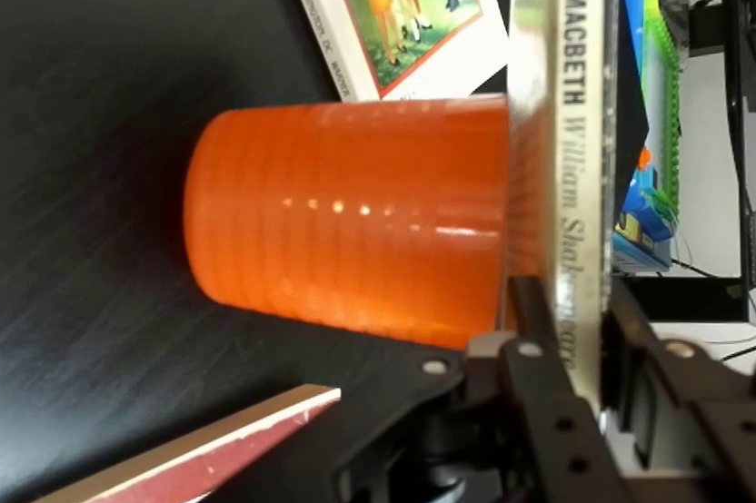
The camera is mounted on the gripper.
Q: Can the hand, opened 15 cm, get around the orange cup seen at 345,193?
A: yep
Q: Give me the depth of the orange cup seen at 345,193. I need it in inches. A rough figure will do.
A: 7 in
